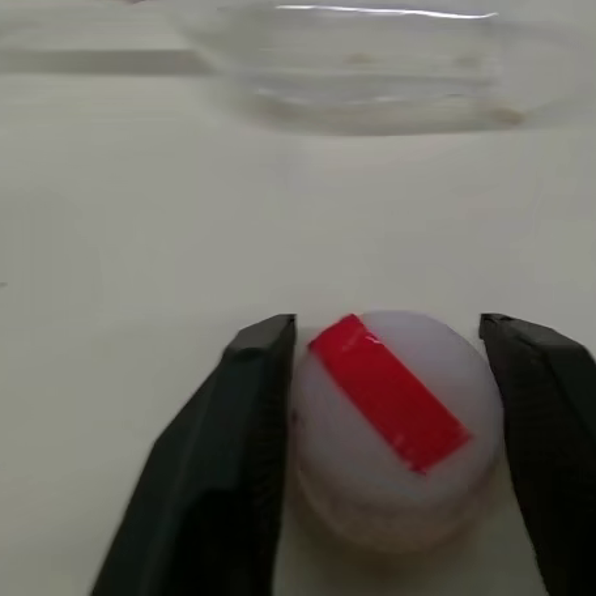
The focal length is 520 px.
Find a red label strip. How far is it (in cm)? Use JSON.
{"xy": [416, 425], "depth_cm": 7.7}
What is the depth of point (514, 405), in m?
0.082
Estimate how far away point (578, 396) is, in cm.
6.7
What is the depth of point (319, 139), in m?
0.158
